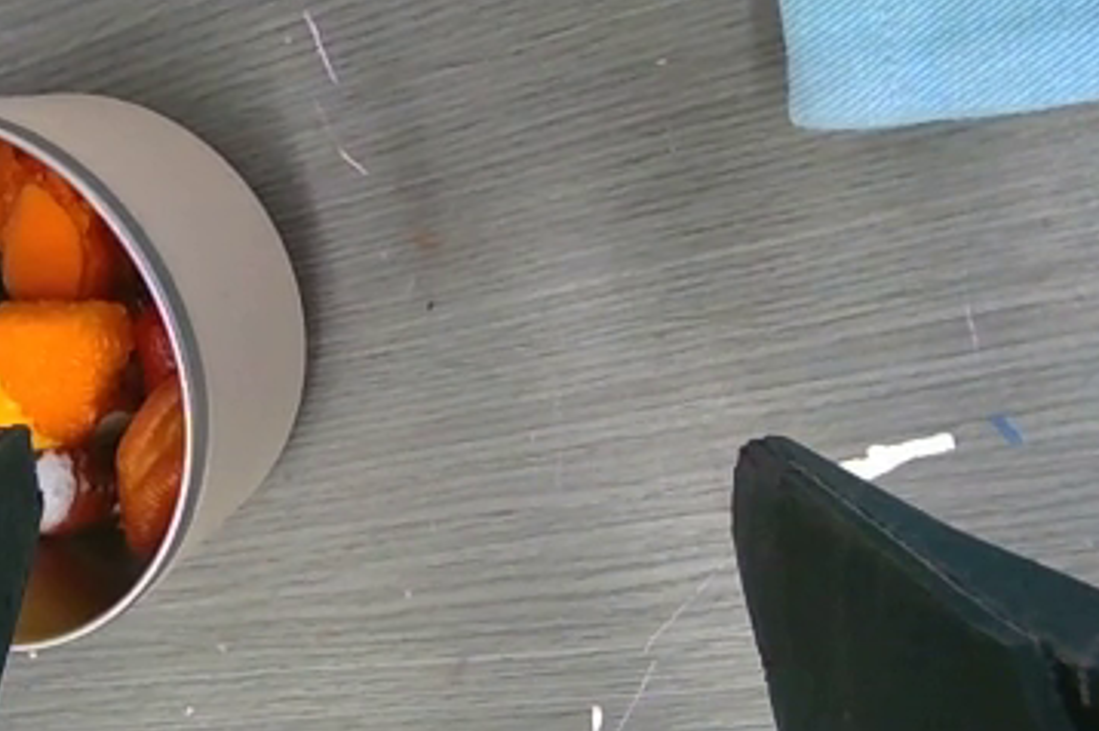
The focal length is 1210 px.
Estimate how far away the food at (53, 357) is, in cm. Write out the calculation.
Real size ≈ 3.0 cm
Opposite edges: (53, 302), (53, 437)
Size in the image = 437 - 302 = 135 px
Depth = focal length × real size / size in the image = 1210 × 3.0 / 135 = 26.9 cm
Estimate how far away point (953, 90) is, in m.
0.201
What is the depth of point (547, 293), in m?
0.265
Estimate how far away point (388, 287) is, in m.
0.277
